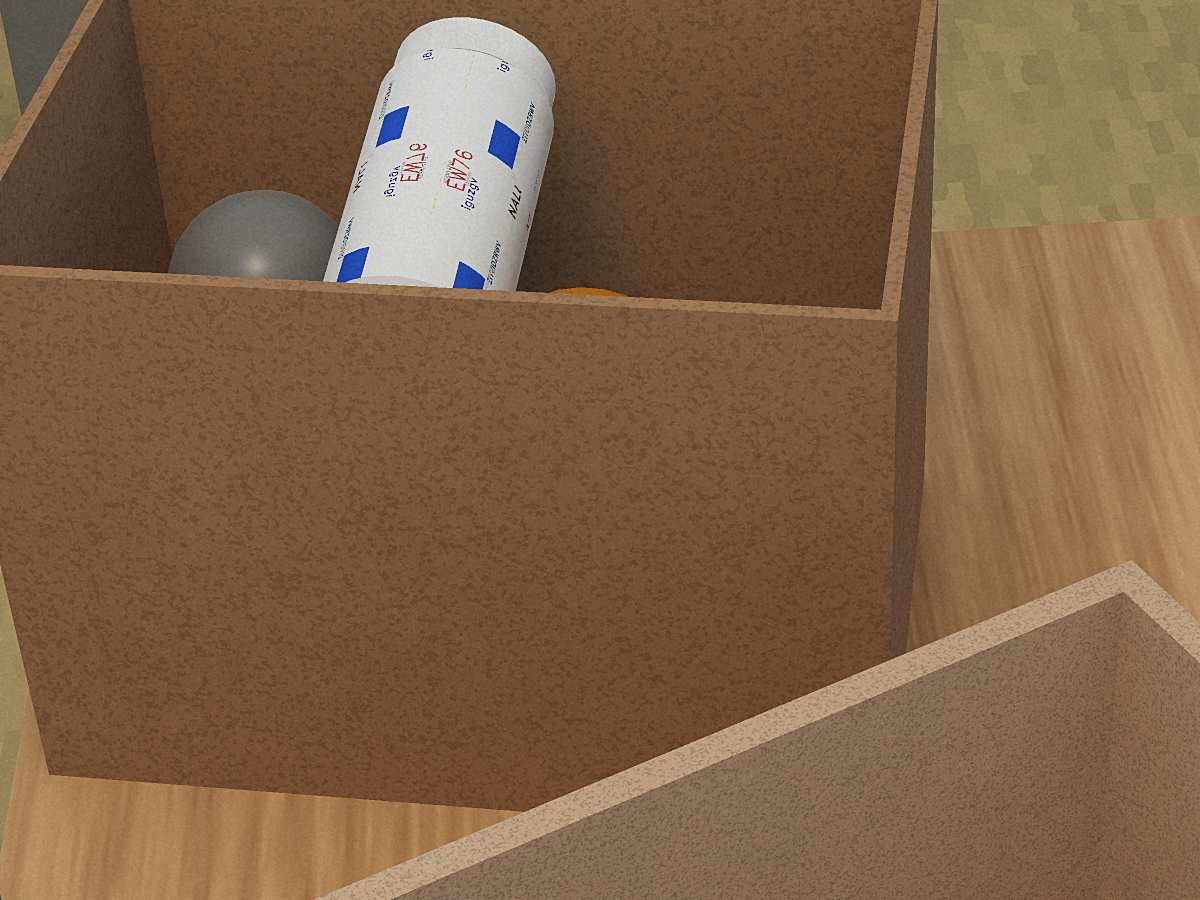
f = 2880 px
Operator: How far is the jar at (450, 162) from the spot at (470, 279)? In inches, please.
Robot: 1.8
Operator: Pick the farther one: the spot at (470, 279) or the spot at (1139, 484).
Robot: spot at (1139, 484)
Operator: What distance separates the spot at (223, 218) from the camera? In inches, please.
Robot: 38.5
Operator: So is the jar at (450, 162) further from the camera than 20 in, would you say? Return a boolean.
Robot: true
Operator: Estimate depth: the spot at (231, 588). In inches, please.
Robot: 37.9
